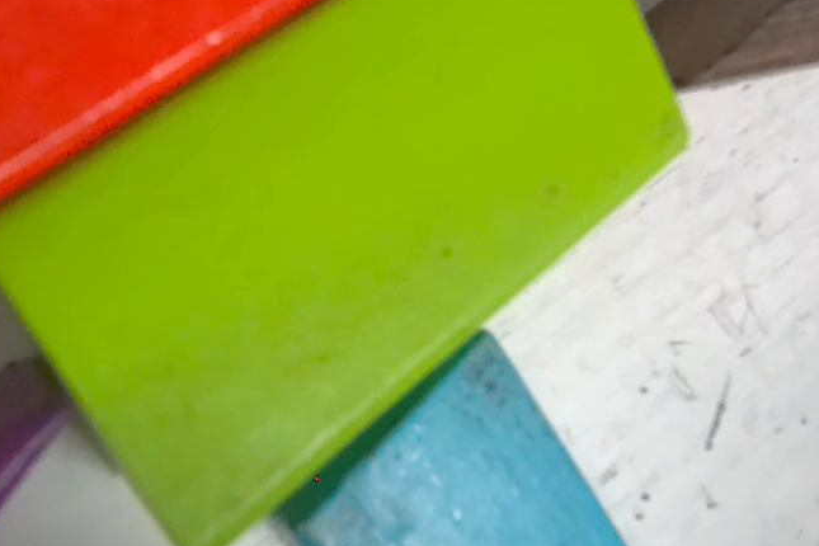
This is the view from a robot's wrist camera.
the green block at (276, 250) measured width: 2.9 centimetres
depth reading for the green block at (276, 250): 6.7 centimetres
